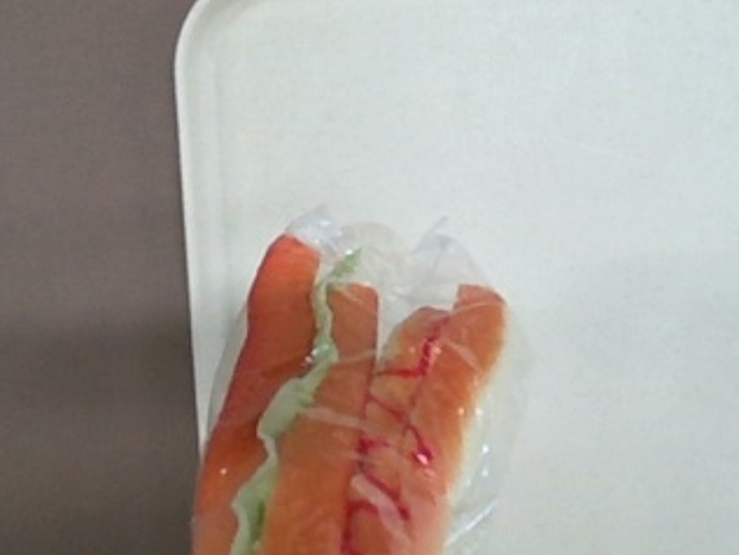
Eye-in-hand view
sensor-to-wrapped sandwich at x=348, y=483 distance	13.7 cm.
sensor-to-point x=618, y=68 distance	29.6 cm.
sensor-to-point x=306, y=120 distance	30.6 cm.
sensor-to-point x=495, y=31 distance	29.8 cm.
